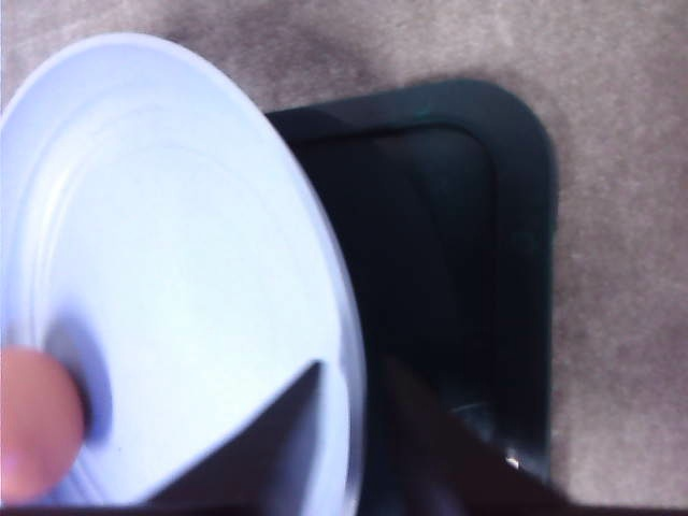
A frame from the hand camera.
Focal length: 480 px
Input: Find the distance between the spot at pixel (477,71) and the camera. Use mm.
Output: 123 millimetres
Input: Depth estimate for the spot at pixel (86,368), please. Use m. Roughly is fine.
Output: 0.19 metres
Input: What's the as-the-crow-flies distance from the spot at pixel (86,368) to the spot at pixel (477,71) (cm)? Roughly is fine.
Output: 18 centimetres
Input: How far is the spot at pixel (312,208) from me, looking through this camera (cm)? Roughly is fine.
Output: 11 centimetres
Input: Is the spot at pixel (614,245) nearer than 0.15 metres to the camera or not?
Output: yep
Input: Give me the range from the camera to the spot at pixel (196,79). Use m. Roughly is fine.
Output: 0.12 metres
